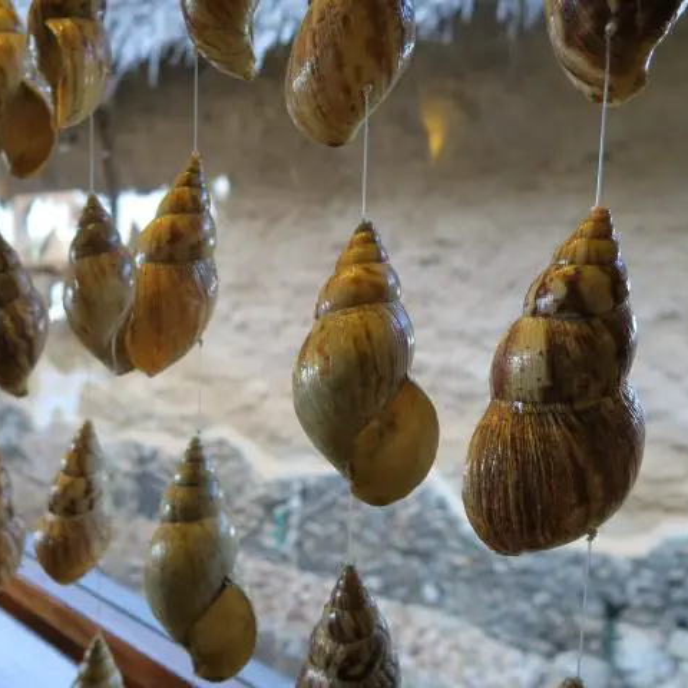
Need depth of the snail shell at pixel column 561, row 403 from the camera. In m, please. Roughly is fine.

About 0.39 metres.

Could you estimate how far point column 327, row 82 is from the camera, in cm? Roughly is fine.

Close to 44 centimetres.

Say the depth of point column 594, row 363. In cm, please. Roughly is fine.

39 centimetres.

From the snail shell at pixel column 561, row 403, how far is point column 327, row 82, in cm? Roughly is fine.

Around 13 centimetres, point to point.

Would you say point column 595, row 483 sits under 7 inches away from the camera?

No.

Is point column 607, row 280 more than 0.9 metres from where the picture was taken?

No.

